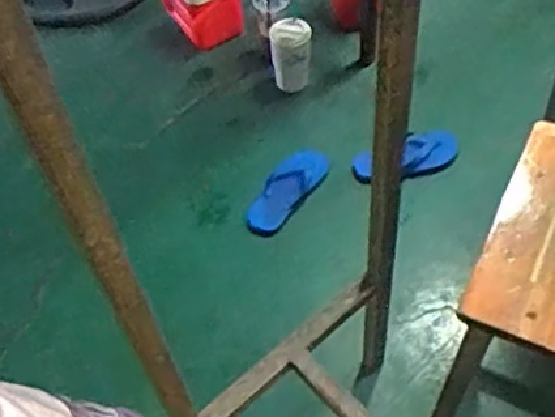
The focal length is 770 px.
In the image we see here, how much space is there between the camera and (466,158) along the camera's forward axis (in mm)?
1734

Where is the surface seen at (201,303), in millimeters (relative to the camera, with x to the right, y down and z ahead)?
(-146, 184, 1485)

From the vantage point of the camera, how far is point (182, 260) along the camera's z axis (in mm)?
1588

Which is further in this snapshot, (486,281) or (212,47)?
(212,47)

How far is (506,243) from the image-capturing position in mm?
870

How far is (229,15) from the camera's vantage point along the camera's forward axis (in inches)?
72.60

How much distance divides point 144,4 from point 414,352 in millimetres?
1149

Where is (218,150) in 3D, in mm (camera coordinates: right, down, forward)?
(-138, -135, 1798)

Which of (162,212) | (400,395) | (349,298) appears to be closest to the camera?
(349,298)

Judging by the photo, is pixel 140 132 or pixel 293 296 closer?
pixel 293 296

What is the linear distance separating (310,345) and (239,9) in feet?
3.28

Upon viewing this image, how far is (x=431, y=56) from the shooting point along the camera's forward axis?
199.7cm

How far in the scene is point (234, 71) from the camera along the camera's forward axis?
1.92 metres

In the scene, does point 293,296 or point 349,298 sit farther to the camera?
point 293,296

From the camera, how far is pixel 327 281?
1436 mm

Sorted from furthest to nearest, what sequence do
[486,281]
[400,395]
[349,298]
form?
[400,395] > [349,298] > [486,281]

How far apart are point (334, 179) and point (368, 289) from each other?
534mm

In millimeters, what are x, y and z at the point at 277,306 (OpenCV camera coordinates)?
(0, 184, 1445)

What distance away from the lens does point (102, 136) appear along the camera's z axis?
1.94 meters

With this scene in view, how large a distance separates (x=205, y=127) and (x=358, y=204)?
1.509 feet

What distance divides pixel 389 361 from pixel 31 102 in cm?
107.3

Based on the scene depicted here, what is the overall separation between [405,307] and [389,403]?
209 mm

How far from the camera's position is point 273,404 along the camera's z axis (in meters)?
1.33
